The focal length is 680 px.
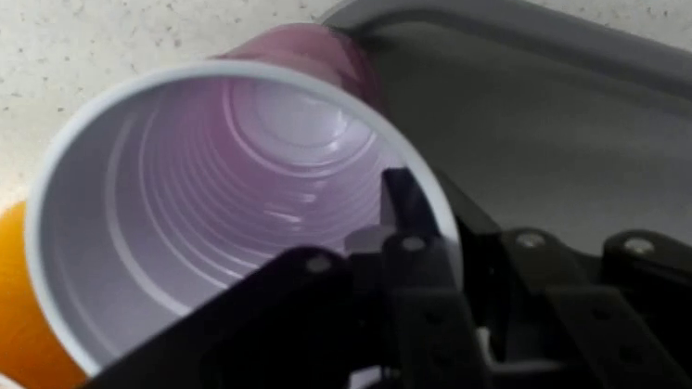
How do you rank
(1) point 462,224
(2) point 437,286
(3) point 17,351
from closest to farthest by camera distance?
(2) point 437,286 → (1) point 462,224 → (3) point 17,351

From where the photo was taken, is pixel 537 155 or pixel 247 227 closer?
pixel 247 227

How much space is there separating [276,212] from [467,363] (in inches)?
5.70

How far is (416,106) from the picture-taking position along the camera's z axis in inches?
11.31

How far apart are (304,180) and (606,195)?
0.150 m

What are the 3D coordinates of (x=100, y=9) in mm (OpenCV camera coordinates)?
(-99, -74, 261)

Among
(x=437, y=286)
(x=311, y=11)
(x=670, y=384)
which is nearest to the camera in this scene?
(x=670, y=384)

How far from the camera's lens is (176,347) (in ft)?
0.328

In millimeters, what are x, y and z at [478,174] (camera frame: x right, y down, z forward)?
(58, -9, 306)

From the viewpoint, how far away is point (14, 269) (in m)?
0.244

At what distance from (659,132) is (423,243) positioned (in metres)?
0.213

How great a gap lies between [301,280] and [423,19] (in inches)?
6.90

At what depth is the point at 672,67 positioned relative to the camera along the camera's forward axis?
27.9 cm

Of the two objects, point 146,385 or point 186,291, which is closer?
point 146,385

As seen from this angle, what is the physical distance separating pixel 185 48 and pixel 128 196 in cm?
11.0

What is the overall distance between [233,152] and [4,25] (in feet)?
0.385

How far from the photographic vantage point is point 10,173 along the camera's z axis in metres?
0.295

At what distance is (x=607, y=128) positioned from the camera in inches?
11.74

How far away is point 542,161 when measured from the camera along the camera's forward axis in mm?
304

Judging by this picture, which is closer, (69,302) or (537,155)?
(69,302)

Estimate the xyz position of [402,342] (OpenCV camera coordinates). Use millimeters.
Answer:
(7, 20, 94)

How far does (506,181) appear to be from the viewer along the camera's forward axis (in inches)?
12.13

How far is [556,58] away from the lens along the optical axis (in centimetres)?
28.1
